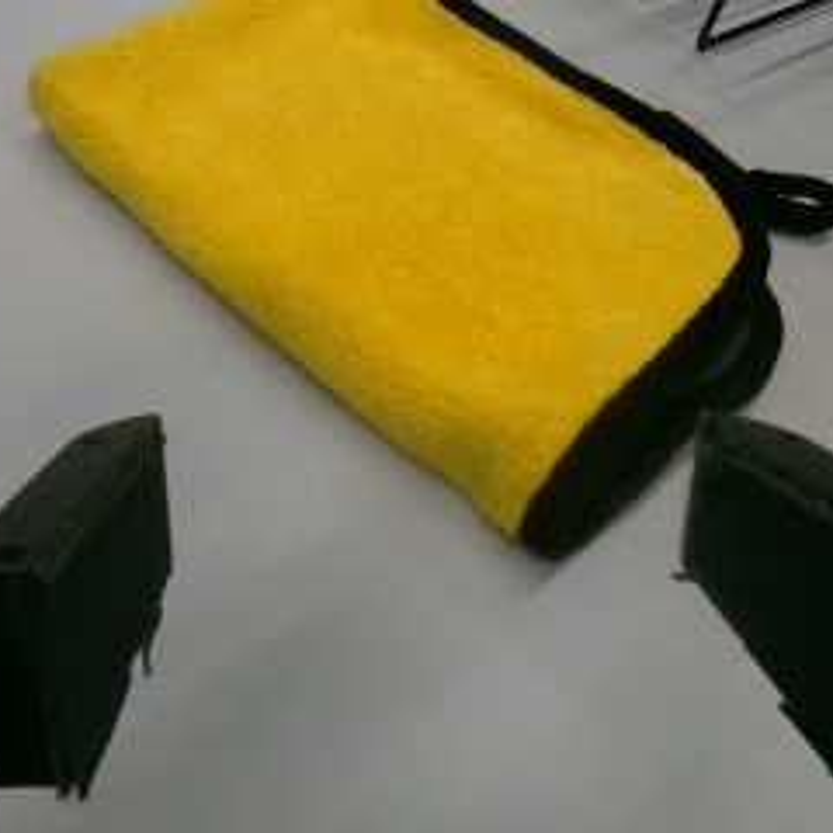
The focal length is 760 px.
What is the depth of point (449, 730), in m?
0.147
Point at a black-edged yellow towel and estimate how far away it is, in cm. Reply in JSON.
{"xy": [473, 227], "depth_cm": 21.1}
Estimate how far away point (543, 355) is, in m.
0.185
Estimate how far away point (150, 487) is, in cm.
9.2
